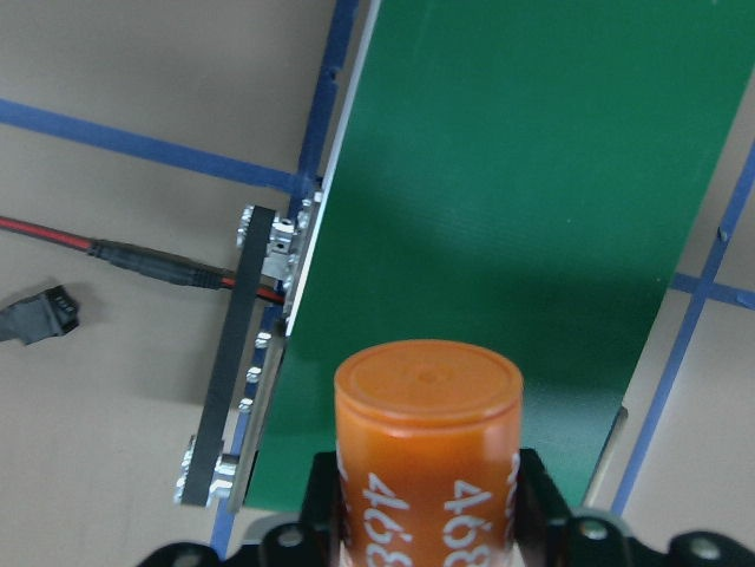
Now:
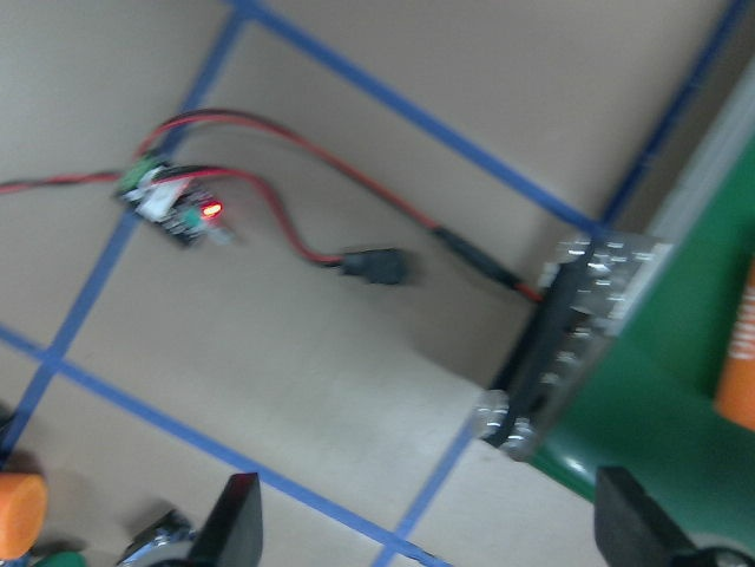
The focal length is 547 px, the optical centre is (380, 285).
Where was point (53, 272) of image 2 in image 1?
out of view
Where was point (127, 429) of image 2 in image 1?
out of view
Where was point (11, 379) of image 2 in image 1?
out of view
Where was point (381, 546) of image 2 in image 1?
out of view
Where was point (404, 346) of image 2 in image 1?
[120, 394]
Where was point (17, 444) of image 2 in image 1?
out of view
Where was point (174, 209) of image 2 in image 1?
out of view
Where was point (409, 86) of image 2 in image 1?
out of view
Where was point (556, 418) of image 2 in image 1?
[259, 455]
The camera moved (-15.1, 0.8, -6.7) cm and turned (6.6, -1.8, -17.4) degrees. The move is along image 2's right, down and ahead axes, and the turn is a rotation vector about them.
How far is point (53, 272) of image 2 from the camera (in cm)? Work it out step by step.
In image 1: out of view, so can't triangulate
Estimated depth ≈ 31.7 cm
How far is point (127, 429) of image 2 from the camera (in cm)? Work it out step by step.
In image 1: out of view, so can't triangulate
Estimated depth ≈ 33.6 cm
